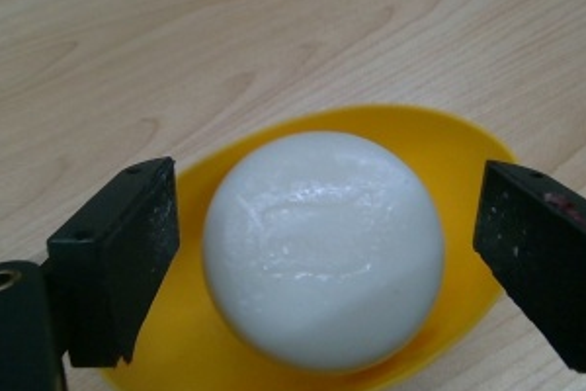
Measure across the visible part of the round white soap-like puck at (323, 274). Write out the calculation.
Real size ≈ 5.6 cm
Edges: (323, 131), (323, 368)
Size in pixels = 368 - 131 = 237 px
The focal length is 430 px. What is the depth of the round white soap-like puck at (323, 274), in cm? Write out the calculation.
Depth = focal length × real size / size in pixels = 430 × 5.6 / 237 = 10.2 cm
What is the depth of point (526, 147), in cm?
18.8
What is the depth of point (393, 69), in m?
0.207
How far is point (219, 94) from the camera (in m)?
0.200
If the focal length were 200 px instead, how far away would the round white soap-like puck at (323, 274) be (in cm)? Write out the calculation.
Depth = focal length × real size / size in pixels = 200 × 5.6 / 237 = 4.7 cm
